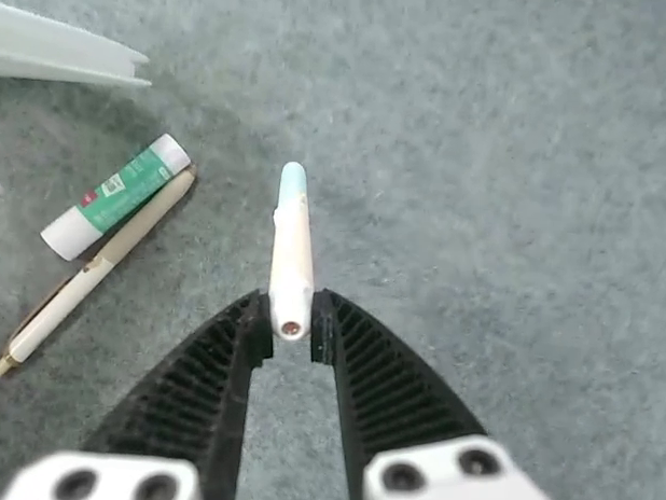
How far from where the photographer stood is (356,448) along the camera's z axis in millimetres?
89

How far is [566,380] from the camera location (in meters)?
0.305

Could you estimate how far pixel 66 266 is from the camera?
250 millimetres

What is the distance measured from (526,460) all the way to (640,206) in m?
0.181

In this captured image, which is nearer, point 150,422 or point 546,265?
point 150,422

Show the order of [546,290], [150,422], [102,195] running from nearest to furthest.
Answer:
[150,422] < [102,195] < [546,290]

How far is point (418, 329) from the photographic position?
0.288 metres

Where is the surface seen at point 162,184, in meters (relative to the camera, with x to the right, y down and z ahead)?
(-0.090, -0.034, 0.257)

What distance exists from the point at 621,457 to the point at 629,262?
0.401 ft

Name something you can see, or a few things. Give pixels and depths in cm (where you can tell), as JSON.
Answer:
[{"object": "white marker", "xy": [290, 242]}, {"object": "glue stick", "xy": [116, 197], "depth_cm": 24.2}]

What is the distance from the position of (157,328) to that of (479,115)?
22.9cm

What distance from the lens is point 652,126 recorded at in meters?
0.338

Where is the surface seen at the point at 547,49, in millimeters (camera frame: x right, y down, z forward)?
(142, -133, 326)

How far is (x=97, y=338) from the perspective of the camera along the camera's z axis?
0.252 meters

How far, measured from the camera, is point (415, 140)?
0.299 metres

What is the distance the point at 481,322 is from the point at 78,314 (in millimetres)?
224

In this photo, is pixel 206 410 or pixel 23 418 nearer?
pixel 206 410

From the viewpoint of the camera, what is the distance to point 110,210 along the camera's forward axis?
0.792 ft
